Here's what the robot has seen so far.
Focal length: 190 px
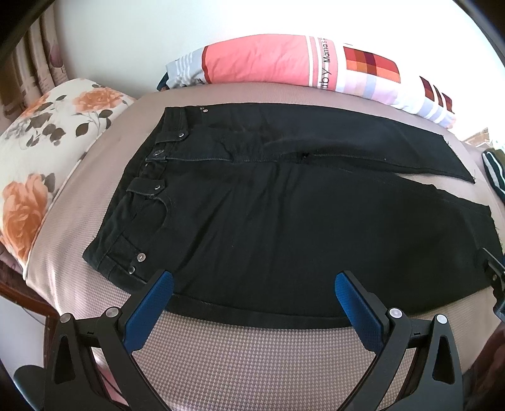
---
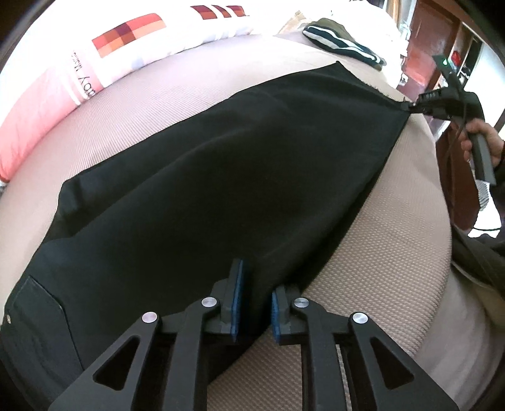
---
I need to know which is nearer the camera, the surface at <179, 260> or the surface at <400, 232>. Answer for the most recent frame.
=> the surface at <179, 260>
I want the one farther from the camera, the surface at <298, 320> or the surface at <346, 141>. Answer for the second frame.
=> the surface at <346, 141>
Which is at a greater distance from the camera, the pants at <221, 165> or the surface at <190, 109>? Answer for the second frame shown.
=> the surface at <190, 109>
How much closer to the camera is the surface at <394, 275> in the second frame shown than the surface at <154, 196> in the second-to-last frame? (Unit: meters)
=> 0.095 metres
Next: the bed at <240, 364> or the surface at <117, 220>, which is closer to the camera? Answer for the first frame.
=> the bed at <240, 364>
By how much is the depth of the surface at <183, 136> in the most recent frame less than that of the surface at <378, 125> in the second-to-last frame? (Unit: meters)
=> 0.149 metres
